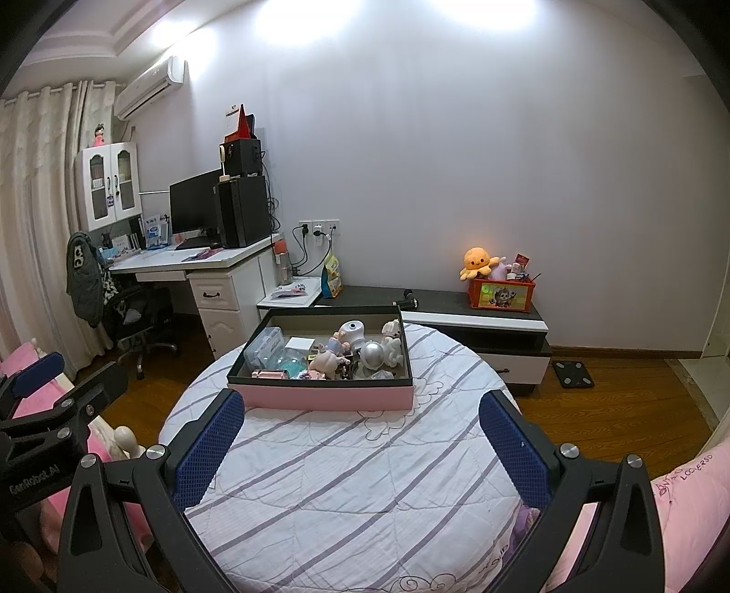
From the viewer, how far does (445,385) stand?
1.421ft

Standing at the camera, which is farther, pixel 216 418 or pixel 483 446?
pixel 483 446

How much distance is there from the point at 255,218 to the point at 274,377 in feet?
4.08

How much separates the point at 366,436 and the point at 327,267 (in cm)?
118.7

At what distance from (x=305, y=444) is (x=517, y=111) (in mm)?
1639

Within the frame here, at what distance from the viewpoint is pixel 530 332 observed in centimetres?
113.8

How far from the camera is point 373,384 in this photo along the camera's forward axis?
1.232 feet

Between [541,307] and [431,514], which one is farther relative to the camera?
[541,307]

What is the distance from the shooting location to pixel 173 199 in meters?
1.50

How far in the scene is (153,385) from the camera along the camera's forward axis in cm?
143.2

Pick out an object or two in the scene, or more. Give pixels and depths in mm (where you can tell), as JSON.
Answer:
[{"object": "wooden floor", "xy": [616, 402]}, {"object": "low black-and-white cabinet", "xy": [475, 319], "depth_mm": 1229}]

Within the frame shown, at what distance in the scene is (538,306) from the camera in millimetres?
1437

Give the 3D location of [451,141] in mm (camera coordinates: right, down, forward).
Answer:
(460, -864, 1179)

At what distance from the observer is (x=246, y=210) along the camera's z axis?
131.7cm

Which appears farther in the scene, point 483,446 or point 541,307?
point 541,307

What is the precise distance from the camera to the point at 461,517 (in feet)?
0.75

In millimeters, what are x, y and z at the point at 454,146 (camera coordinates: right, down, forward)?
(478, -839, 1186)

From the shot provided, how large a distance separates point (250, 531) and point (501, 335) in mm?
1276
